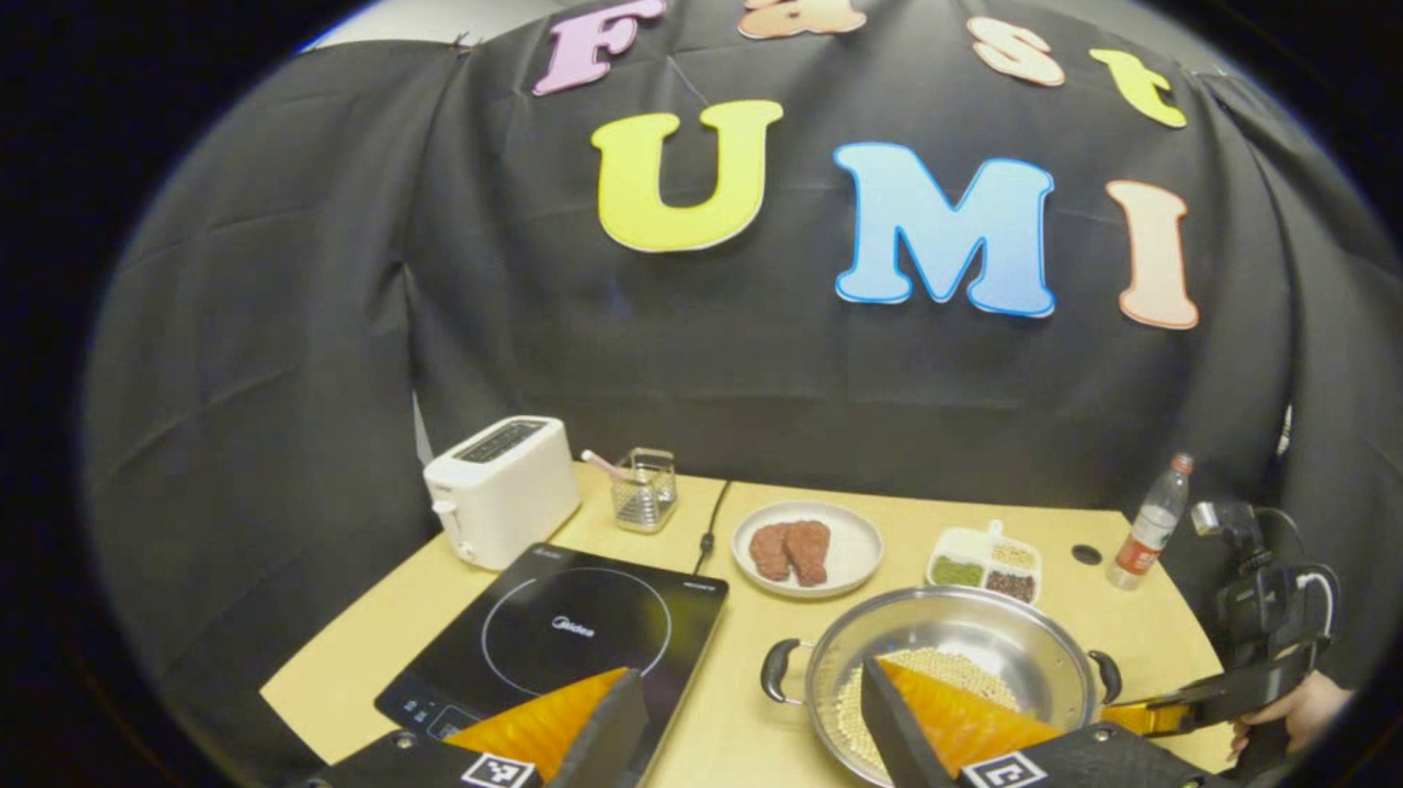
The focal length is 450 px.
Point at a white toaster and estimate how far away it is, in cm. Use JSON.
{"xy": [501, 480], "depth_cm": 54.8}
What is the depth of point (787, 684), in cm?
41.3
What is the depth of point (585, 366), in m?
0.834
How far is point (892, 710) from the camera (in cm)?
11.0
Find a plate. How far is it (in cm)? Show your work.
Pixel: (854, 544)
Opposite edges: (733, 549), (882, 549)
Size in the image = 882 - 733 = 149 px
Actual size ≈ 21.3 cm
Depth = focal length * actual size / size in the image = 450 * 21.3 / 149 = 64.3 cm
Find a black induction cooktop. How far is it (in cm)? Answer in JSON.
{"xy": [576, 615], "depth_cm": 43.9}
